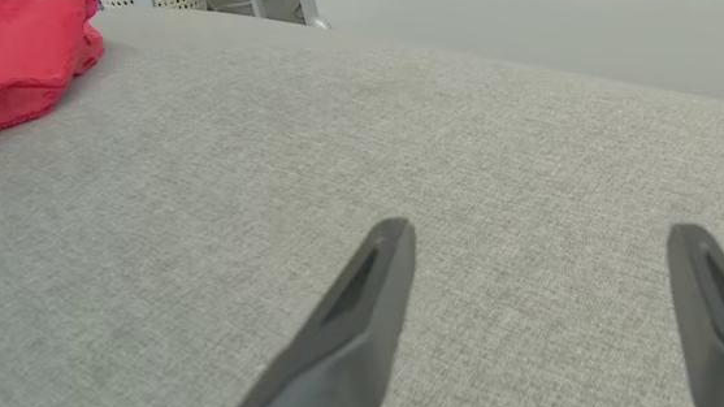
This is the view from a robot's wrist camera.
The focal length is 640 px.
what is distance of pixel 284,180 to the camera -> Close to 27 cm.
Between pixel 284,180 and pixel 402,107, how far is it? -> Roughly 8 cm in a straight line.
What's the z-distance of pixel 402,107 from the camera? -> The camera is 32 cm from pixel 402,107.
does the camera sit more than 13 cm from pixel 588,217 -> yes
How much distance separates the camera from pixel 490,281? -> It's about 20 cm away.
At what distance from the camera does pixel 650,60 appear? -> Roughly 52 cm from the viewpoint.
